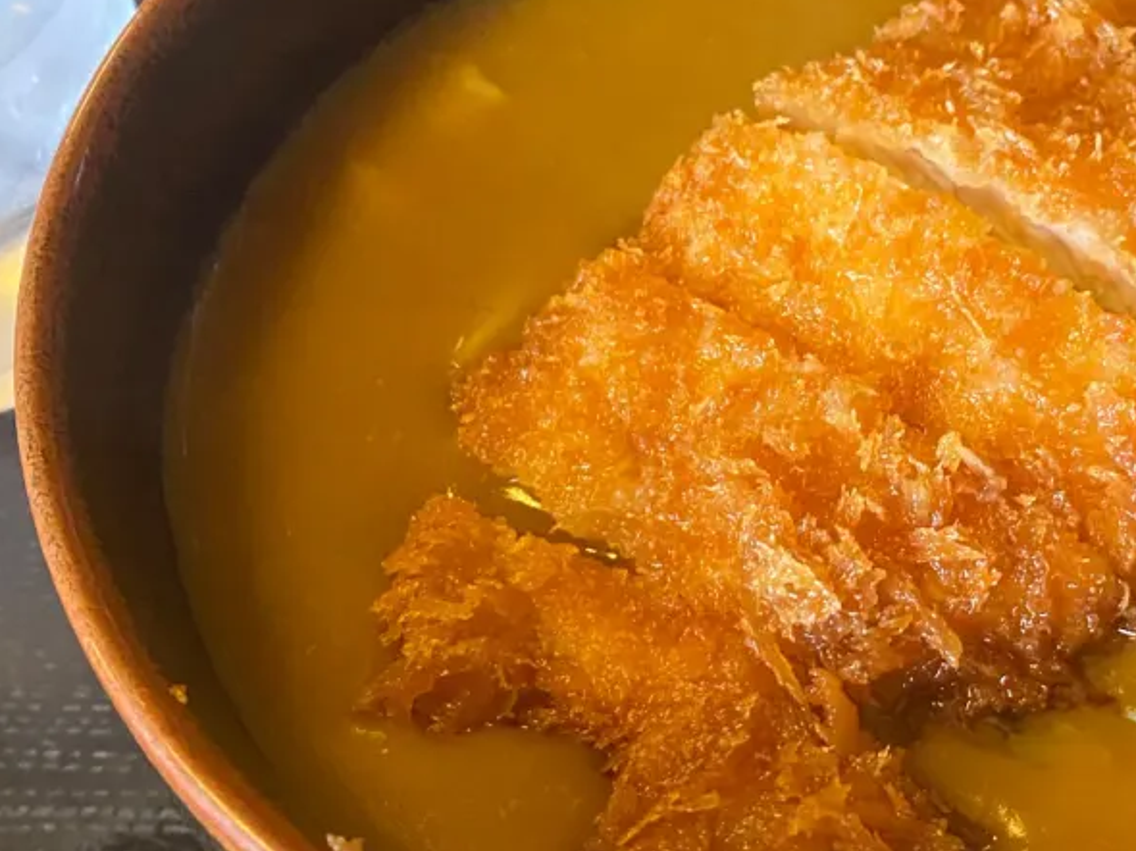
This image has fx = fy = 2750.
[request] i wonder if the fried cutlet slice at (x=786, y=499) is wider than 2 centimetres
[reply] yes
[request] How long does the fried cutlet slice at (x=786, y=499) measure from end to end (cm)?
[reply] around 7.4 centimetres
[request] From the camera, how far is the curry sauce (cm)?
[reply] It's roughly 30.1 centimetres from the lens.
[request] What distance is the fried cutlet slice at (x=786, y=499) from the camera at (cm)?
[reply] About 30.7 centimetres from the camera.
